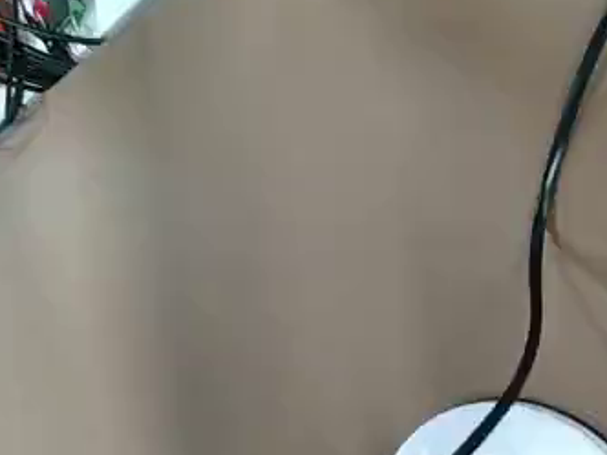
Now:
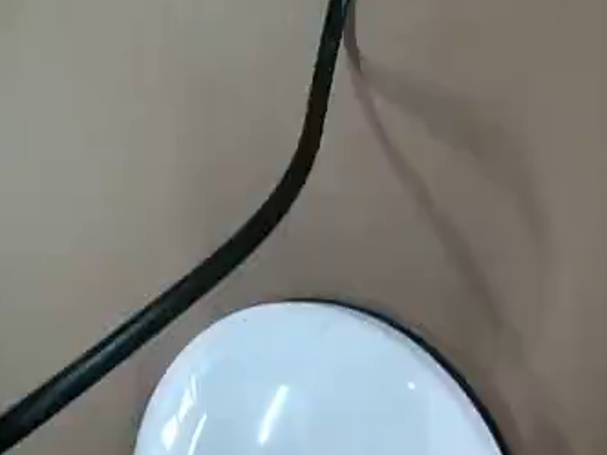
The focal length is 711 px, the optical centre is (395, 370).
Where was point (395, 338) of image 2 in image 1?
[588, 436]
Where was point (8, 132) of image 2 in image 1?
[271, 254]
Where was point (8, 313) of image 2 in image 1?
[267, 385]
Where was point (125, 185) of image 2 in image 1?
[371, 304]
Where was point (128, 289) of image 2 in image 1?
[372, 379]
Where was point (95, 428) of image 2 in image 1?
out of view
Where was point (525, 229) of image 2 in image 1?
out of view
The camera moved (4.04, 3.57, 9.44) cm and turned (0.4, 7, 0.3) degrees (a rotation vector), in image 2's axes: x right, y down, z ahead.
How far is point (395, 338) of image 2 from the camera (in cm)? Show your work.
In image 1: (588, 436)
Lens distortion: small
With the camera's turn undone = (588, 436) rotated by (-0.4, -7, -0.3) degrees = (498, 439)
Disparity in x = 498 - 395 = 103 px
Pixels from centre = 498 - 395 = 103 px
Depth = (focal length * move right - pixels from centre * move ahead) / disparity = (711 * 4.04 - 103 * 9.44) / 103 = (2872.44 - 972.32) / 103 = 1900.12 / 103 = 18.4 cm
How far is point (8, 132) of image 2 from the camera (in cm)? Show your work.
In image 1: (271, 254)
Lens distortion: small
With the camera's turn undone = (271, 254) rotated by (-0.4, -7, -0.3) degrees = (179, 257)
Disparity in x = 179 - 8 = 171 px
Pixels from centre = 179 - 395 = -216 px
Depth = (focal length * move right - pixels from centre * move ahead) / disparity = (711 * 4.04 - (-216) * 9.44) / 171 = (2872.44 - (-2039.04)) / 171 = 4911.48 / 171 = 28.7 cm
